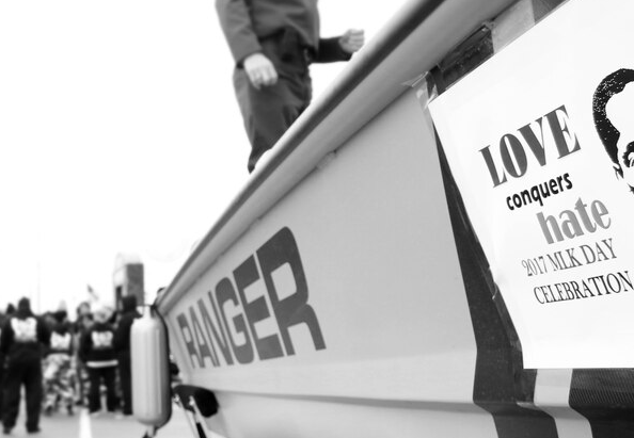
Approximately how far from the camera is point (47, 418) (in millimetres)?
15182

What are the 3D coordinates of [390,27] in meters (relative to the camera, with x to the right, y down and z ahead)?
(0.11, -0.28, 1.36)

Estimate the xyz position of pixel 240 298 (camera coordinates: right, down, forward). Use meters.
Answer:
(-0.22, 0.23, 2.69)

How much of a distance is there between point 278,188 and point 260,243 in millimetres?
311

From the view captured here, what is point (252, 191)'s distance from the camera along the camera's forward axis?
7.18 ft

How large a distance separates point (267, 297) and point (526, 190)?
4.31 feet

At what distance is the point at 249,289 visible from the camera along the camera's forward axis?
2574 mm

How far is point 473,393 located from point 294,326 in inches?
35.5

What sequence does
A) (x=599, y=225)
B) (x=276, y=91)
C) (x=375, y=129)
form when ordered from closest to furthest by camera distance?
(x=599, y=225), (x=375, y=129), (x=276, y=91)

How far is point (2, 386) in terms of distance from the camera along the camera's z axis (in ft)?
45.1

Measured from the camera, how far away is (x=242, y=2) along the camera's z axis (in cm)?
362

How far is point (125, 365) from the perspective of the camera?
46.9ft

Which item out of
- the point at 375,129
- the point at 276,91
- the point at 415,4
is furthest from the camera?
the point at 276,91

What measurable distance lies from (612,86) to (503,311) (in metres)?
0.38

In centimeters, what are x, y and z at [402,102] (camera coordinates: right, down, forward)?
(13, -18, 147)

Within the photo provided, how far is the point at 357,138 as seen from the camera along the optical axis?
165 centimetres

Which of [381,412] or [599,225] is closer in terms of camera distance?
[599,225]

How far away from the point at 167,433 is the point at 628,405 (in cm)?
1098

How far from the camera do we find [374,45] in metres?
1.42

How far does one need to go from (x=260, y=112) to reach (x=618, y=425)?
269 centimetres

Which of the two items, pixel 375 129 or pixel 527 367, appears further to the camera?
pixel 375 129

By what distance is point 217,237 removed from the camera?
2.67 metres

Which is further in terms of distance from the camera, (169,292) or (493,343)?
(169,292)
